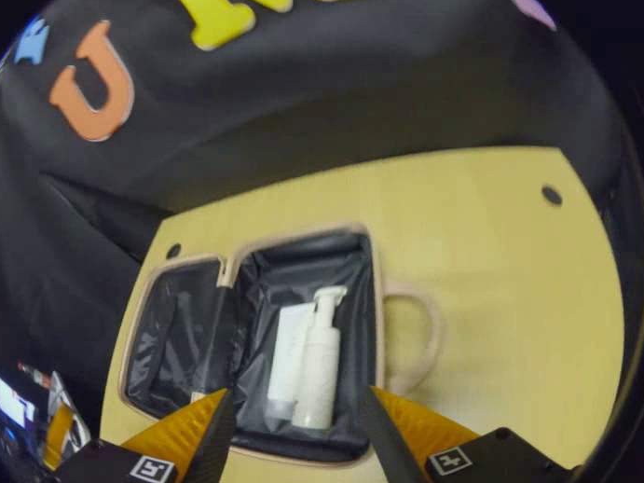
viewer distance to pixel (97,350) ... 711 mm.
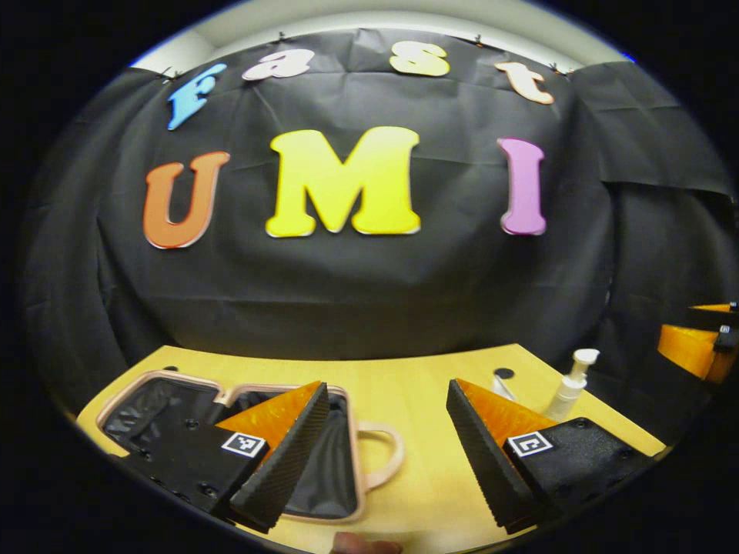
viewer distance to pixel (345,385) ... 476 mm.
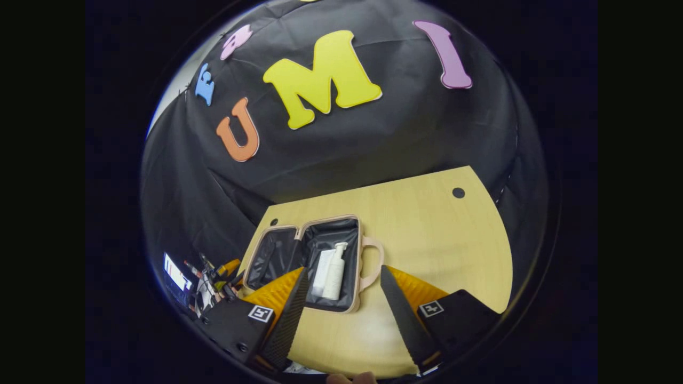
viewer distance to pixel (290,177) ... 753 mm.
